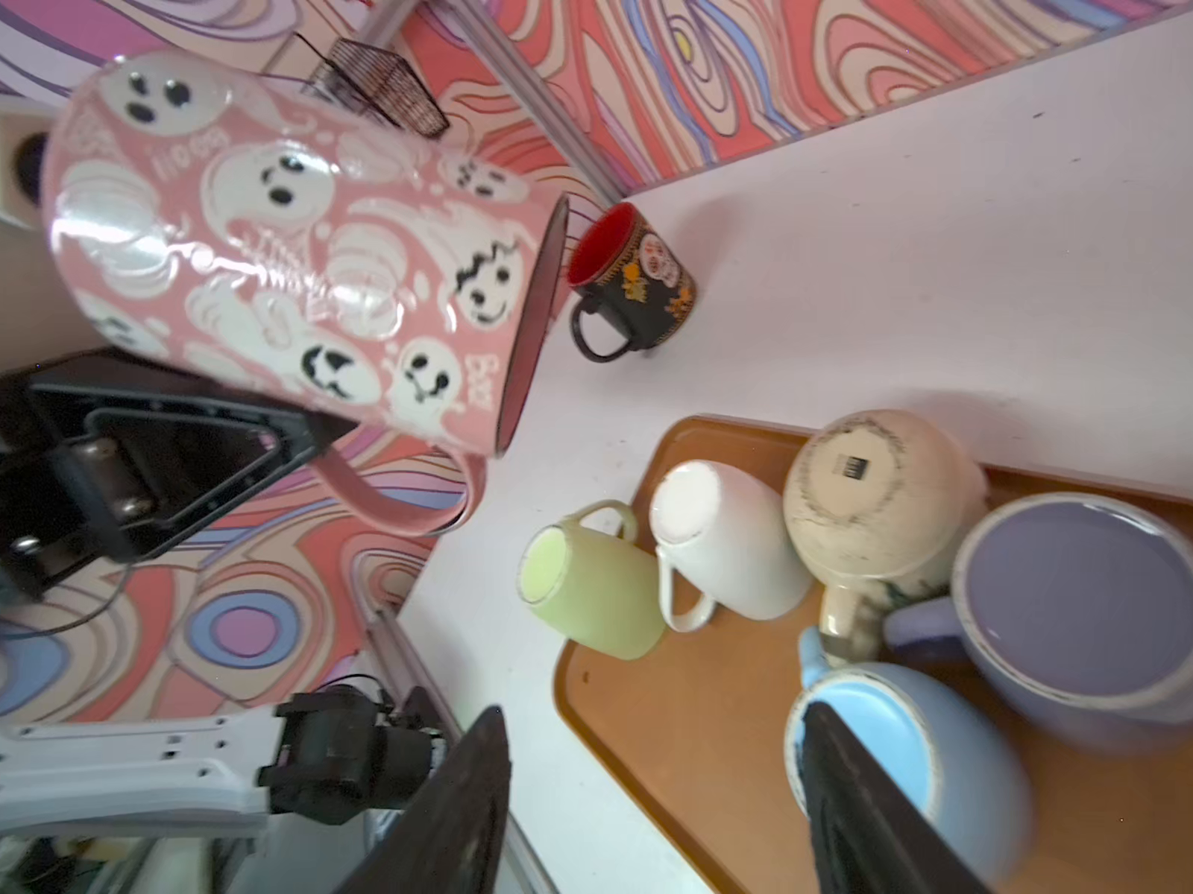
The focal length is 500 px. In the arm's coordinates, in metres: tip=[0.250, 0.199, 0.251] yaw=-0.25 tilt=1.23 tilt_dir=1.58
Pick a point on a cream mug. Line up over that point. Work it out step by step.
Cream mug: pixel (722, 541)
Going straight down, the gripper lands at: (945, 826)
Error right in the picture ≈ -0.061 m
Error up in the picture ≈ 0.124 m
Picture right, in the arm's axes = (cos(yaw), sin(yaw)) = (cos(-0.25), sin(-0.25)) = (0.969, -0.247)
Picture up, in the arm's axes = (-sin(yaw), cos(yaw)) = (0.247, 0.969)
Move = error right · picture right + error up · picture up = -0.061 · (0.969, -0.247) + 0.124 · (0.247, 0.969) = (-0.028, 0.135) m
New position = tip + move = (0.250, 0.199) + (-0.028, 0.135) = (0.222, 0.334) m
Length of the move = √((-0.028)² + 0.135²) = 0.138 m
Lined up already (within 0.02 m)? 0.138 ≥ 0.02, so no
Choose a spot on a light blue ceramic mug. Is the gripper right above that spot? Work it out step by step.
Light blue ceramic mug: pixel (930, 740)
Going straight down, the gripper lands at: (945, 826)
Error right in the picture ≈ 0.021 m, after correcting for the viewing angle (in raw pixels, the point is left of the landing spot)
Error up in the picture ≈ 0.018 m
Picture right, in the arm's axes = (cos(yaw), sin(yaw)) = (cos(-0.25), sin(-0.25)) = (0.969, -0.247)
Picture up, in the arm's axes = (-sin(yaw), cos(yaw)) = (0.247, 0.969)
Move = error right · picture right + error up · picture up = 0.021 · (0.969, -0.247) + 0.018 · (0.247, 0.969) = (0.025, 0.012) m
New position = tip + move = (0.250, 0.199) + (0.025, 0.012) = (0.275, 0.211) m
Length of the move = √(0.025² + 0.012²) = 0.028 m
Lined up (within 0.02 m)? 0.028 ≥ 0.02, so no
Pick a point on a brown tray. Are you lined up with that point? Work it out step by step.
Brown tray: pixel (677, 718)
Going straight down, the gripper lands at: (945, 826)
Error right in the picture ≈ -0.159 m
Error up in the picture ≈ 0.065 m
Picture right, in the arm's axes = (cos(yaw), sin(yaw)) = (cos(-0.25), sin(-0.25)) = (0.969, -0.247)
Picture up, in the arm's axes = (-sin(yaw), cos(yaw)) = (0.247, 0.969)
Move = error right · picture right + error up · picture up = -0.159 · (0.969, -0.247) + 0.065 · (0.247, 0.969) = (-0.138, 0.102) m
New position = tip + move = (0.250, 0.199) + (-0.138, 0.102) = (0.112, 0.301) m
Length of the move = √((-0.138)² + 0.102²) = 0.172 m
Lined up (within 0.02 m)? 0.172 ≥ 0.02, so no
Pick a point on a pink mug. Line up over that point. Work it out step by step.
Pink mug: pixel (279, 246)
Going straight down, the gripper lands at: (945, 826)
Error right in the picture ≈ -0.051 m
Error up in the picture ≈ 0.092 m
Picture right, in the arm's axes = (cos(yaw), sin(yaw)) = (cos(-0.25), sin(-0.25)) = (0.969, -0.247)
Picture up, in the arm's axes = (-sin(yaw), cos(yaw)) = (0.247, 0.969)
Move = error right · picture right + error up · picture up = -0.051 · (0.969, -0.247) + 0.092 · (0.247, 0.969) = (-0.027, 0.102) m
New position = tip + move = (0.250, 0.199) + (-0.027, 0.102) = (0.223, 0.301) m
Length of the move = √((-0.027)² + 0.102²) = 0.106 m
Lined up already (within 0.02 m)? 0.106 ≥ 0.02, so no
